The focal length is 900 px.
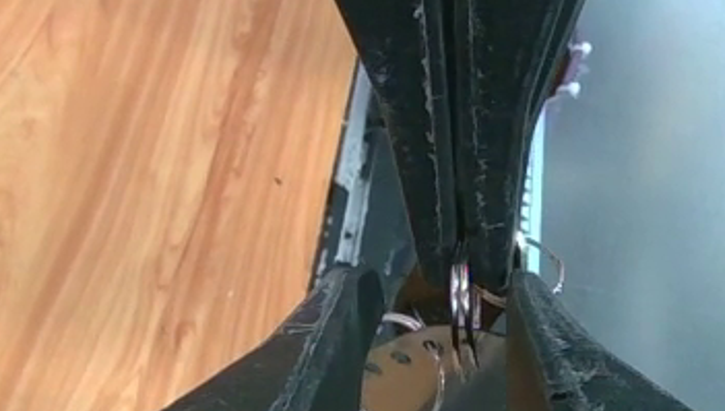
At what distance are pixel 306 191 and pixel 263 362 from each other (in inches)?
16.85

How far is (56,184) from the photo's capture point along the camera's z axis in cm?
49.4

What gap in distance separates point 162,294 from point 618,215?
0.947 ft

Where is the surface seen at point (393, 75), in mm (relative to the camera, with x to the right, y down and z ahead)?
(5, -18, 125)

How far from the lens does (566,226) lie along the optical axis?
0.555 meters

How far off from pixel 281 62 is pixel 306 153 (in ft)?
0.236

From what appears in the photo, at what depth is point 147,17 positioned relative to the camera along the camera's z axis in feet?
1.880

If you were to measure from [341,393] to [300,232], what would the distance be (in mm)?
412

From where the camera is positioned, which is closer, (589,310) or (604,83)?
(589,310)

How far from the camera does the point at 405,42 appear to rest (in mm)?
121

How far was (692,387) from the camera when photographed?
1.679 feet

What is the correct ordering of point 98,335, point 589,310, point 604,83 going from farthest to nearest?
point 604,83 → point 589,310 → point 98,335

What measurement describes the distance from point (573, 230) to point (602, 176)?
0.053m

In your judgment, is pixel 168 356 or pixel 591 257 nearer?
pixel 168 356

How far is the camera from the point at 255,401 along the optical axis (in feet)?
0.296

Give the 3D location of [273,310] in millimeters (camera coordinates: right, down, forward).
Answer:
(-46, 56, 482)

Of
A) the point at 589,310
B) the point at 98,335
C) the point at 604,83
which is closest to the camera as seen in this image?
the point at 98,335

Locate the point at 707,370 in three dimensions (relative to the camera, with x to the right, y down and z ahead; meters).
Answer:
(0.207, 0.099, 0.521)

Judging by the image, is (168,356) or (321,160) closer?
(168,356)

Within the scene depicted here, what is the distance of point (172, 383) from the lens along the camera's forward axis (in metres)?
0.449

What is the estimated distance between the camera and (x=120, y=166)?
0.509 metres

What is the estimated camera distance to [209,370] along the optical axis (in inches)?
17.99

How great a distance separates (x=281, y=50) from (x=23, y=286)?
0.220 meters
